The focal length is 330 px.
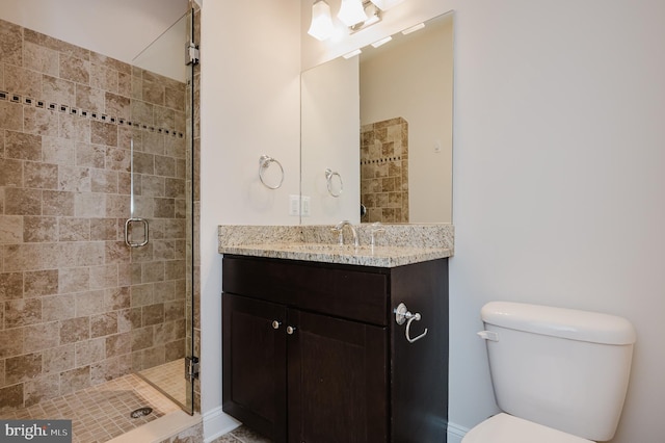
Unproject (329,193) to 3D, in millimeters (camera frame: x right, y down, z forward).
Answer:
(-16, -165, 1966)

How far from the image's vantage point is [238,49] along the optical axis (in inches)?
66.9

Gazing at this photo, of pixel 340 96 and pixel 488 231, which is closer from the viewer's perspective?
pixel 488 231

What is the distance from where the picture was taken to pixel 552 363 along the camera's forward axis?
1.05 m

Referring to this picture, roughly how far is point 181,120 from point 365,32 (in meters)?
1.28

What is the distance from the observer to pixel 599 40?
1.14 metres

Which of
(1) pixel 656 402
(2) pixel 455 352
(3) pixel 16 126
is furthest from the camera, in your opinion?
(3) pixel 16 126

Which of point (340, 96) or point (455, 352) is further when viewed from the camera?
point (340, 96)

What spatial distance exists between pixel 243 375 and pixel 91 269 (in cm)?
123

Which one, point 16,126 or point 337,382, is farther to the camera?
point 16,126

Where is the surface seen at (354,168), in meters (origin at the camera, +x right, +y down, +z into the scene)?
(0.13, -0.30, 1.85)

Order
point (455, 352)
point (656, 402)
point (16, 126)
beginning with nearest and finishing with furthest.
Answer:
1. point (656, 402)
2. point (455, 352)
3. point (16, 126)

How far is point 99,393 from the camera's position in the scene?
1.89 meters

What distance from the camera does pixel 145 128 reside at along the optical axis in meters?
2.16

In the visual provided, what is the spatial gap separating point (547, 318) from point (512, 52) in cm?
102

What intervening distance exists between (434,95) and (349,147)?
548 mm

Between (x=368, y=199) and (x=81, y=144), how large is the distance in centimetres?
172

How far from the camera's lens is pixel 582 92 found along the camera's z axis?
1168 mm

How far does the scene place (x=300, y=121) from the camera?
2051mm

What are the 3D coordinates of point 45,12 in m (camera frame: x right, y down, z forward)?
(-1.59, -1.15, 1.82)

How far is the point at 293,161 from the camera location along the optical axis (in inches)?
79.0

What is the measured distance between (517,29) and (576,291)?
102 centimetres

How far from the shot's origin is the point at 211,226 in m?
1.59
